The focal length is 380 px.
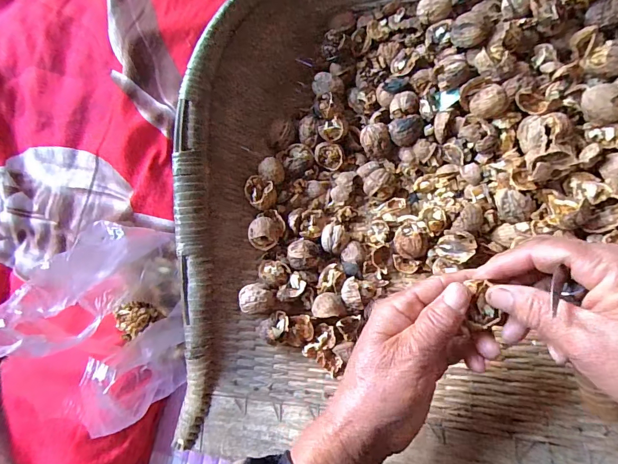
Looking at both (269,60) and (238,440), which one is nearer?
(238,440)

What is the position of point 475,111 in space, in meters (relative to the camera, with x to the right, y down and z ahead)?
(0.152, -0.109, 0.346)

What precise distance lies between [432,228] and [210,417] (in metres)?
0.27

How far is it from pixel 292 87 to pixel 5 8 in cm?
42.4

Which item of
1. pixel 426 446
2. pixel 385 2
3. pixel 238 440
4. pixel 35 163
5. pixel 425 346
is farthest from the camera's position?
pixel 35 163

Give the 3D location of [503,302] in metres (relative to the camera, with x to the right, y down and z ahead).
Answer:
(0.114, 0.041, 0.223)

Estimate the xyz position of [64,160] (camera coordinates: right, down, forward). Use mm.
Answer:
(-323, -95, 503)

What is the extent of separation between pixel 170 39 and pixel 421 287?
1.425 feet

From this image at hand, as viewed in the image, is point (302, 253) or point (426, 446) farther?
point (302, 253)

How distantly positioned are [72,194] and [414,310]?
0.46m

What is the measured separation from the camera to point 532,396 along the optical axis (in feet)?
0.94

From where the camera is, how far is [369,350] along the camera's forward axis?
0.24m

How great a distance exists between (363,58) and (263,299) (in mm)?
297

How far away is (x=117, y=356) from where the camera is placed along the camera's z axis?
31.7 cm

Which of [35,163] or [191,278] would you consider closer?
[191,278]

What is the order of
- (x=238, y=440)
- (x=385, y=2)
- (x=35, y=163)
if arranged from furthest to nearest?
1. (x=35, y=163)
2. (x=385, y=2)
3. (x=238, y=440)

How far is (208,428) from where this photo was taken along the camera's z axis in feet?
1.19

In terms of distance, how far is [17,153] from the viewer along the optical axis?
20.11 inches

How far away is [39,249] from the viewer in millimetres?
513

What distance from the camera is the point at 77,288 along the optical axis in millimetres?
351

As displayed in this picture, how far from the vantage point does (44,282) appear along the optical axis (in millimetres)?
324

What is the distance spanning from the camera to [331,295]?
0.36 meters

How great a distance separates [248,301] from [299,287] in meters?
0.05
